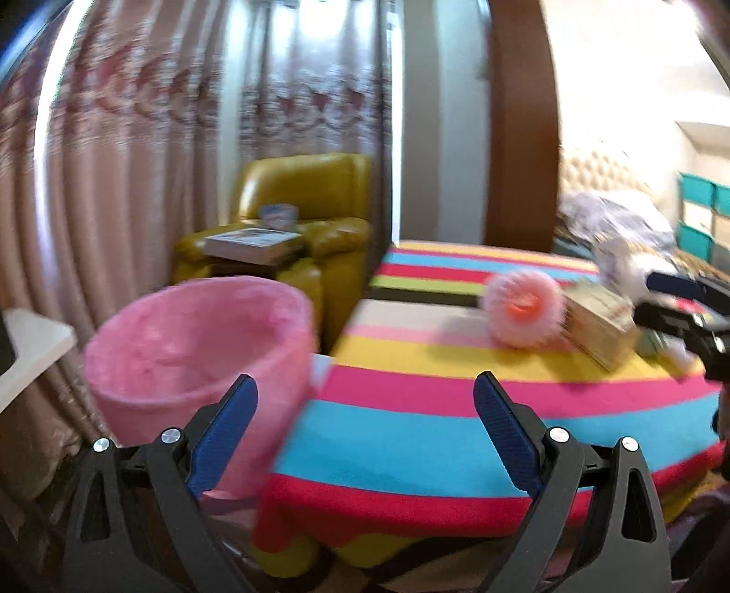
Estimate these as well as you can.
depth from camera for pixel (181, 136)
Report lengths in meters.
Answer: 0.984 meters
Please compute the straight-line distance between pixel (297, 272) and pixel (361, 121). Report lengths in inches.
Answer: 47.0 inches
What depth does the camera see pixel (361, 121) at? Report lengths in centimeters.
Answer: 155.7 centimeters
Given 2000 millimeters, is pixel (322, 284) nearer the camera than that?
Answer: yes
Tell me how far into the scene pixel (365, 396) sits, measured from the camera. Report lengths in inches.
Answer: 7.7 inches
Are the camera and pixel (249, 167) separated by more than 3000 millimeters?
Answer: no
